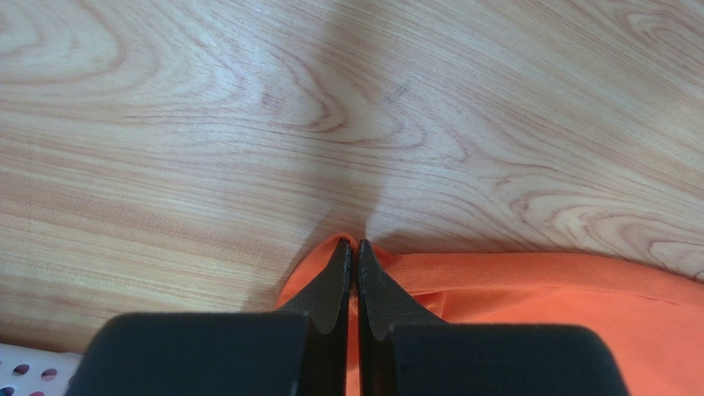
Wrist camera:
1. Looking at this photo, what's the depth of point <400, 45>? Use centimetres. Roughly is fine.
~11 cm
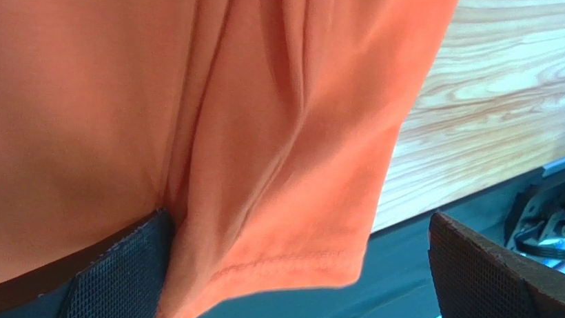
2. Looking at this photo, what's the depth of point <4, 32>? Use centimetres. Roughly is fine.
~10 cm
